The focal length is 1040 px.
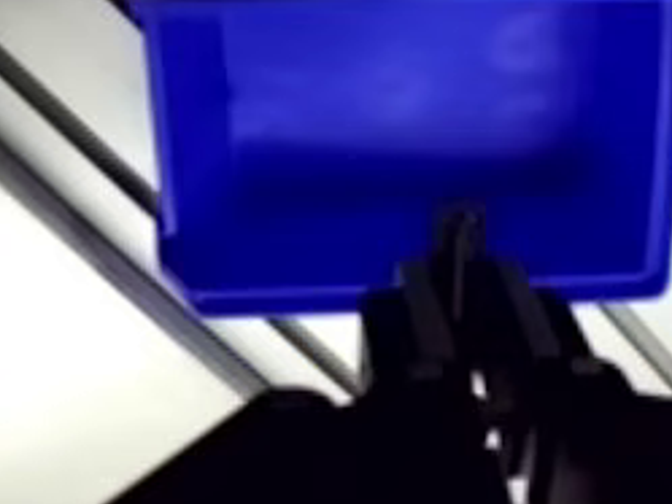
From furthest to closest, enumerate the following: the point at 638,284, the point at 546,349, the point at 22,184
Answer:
the point at 22,184
the point at 638,284
the point at 546,349

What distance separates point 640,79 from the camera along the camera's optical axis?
31.6 centimetres

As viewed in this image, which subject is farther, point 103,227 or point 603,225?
point 103,227

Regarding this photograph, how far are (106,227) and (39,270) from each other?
3.1cm

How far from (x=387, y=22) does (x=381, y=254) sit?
82 mm

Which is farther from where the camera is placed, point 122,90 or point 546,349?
point 122,90

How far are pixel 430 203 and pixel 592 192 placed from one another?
59 millimetres

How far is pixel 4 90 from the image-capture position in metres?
0.367

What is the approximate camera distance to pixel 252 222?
14.44 inches

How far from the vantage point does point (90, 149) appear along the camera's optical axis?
15.15 inches

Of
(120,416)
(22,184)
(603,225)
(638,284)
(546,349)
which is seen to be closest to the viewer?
(546,349)

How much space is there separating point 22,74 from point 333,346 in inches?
6.40

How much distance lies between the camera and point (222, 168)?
0.371 meters

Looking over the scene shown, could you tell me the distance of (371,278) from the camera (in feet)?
1.087

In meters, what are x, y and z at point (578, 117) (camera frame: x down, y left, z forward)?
(-0.049, -0.090, 0.373)

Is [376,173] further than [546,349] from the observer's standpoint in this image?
Yes

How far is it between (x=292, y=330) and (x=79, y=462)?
10.8 centimetres

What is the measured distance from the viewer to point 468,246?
182mm

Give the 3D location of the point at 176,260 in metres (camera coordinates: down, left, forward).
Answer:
(0.003, 0.053, 0.345)

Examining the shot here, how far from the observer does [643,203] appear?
32.3 cm

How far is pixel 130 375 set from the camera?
40.7 centimetres

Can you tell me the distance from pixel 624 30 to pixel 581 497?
0.787ft

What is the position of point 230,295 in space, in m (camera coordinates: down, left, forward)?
(0.014, 0.033, 0.327)
